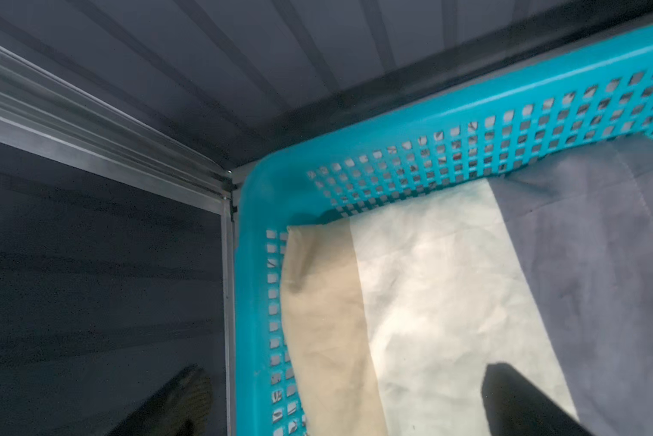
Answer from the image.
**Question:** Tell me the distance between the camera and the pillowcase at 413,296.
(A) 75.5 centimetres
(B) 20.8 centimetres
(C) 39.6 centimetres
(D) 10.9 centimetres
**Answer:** B

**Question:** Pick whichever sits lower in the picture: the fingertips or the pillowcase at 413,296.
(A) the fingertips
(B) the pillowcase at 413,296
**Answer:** A

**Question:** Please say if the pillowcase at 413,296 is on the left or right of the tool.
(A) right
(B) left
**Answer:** A

